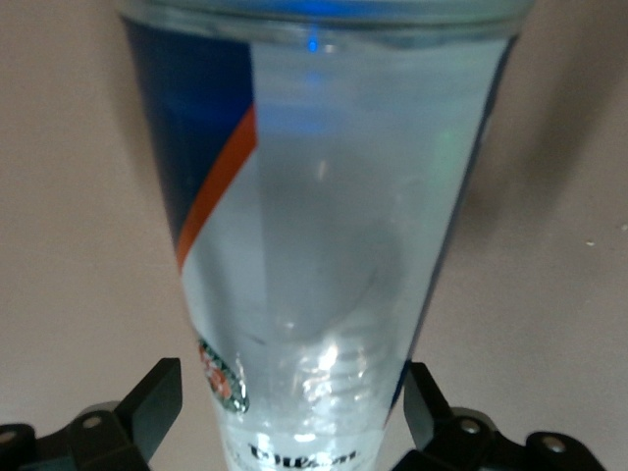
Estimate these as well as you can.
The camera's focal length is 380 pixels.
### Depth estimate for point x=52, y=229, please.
170 mm

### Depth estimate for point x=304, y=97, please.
73 mm

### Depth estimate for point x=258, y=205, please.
79 mm

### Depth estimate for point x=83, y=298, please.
199 mm

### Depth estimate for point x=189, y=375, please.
234 mm

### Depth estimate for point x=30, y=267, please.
188 mm

